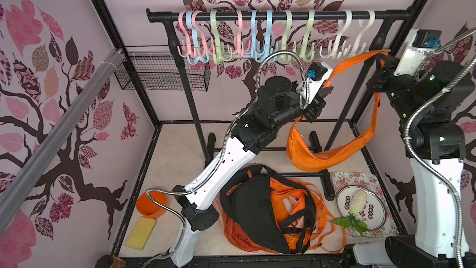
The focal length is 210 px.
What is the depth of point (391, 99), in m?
0.457
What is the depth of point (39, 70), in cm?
56.9
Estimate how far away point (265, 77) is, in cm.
106.8
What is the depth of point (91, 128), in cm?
75.6
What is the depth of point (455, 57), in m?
0.672
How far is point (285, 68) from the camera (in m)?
1.036
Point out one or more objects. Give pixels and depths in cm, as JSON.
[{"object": "black bag on pile", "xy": [274, 210], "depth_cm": 86.5}, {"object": "brown jar black lid", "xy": [107, 264], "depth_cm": 67.3}, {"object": "orange bags pile", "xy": [259, 212], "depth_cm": 77.4}, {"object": "white artificial flower", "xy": [358, 202], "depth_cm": 86.6}, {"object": "grey aluminium beam", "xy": [21, 180], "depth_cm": 49.6}, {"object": "blue hook", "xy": [189, 15], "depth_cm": 51.1}]
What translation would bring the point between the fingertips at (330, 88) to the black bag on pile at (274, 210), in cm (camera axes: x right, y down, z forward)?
-11.1, 43.1, 30.1
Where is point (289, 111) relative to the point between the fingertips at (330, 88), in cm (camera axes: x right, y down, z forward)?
-12.4, 7.2, -7.0
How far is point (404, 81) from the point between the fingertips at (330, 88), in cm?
16.5
